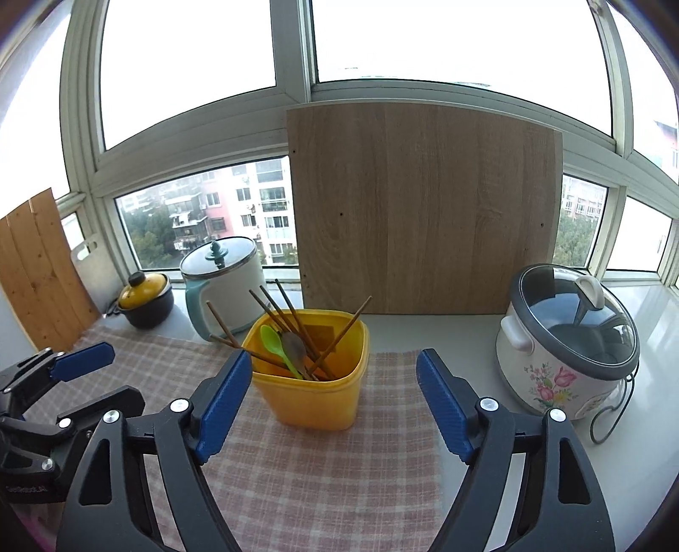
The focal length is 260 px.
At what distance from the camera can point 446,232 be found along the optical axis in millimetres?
445

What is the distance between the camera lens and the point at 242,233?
2.120ft

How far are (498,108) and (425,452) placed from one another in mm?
645

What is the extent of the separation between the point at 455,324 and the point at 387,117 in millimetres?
413

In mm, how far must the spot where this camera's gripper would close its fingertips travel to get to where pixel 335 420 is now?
217

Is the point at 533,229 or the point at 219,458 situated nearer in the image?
the point at 219,458

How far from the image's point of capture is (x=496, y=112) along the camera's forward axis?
13.26 inches

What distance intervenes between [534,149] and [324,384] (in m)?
0.536

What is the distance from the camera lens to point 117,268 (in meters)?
0.666

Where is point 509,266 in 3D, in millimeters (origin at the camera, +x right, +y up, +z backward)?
(355, 33, -447)

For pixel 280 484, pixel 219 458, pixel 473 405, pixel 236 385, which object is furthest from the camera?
pixel 219 458

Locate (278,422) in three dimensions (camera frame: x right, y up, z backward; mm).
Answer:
(-84, -207, -341)

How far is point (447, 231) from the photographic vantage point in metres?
0.444

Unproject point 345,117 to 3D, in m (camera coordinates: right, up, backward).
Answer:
(0.019, 0.284, -0.386)

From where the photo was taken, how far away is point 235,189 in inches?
22.81

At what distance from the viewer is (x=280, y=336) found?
33.3 cm

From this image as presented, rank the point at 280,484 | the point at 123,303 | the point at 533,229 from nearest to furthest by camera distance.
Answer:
1. the point at 280,484
2. the point at 533,229
3. the point at 123,303

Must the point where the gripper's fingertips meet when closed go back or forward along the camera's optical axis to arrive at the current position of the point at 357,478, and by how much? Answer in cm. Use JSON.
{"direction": "forward", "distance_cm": 13.4}

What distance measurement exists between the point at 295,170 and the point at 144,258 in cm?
66.0

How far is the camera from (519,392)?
0.294 metres

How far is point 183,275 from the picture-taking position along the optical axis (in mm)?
447

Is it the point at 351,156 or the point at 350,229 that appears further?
the point at 350,229

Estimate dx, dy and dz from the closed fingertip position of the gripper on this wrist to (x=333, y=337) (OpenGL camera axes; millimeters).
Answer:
(-3, -39, -224)

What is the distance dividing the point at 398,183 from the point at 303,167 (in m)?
0.171

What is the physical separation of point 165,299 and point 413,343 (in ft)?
1.877

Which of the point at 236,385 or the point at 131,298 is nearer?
the point at 236,385

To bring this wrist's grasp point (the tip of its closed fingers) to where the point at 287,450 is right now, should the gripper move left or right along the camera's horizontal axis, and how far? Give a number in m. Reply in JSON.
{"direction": "left", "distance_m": 0.066}
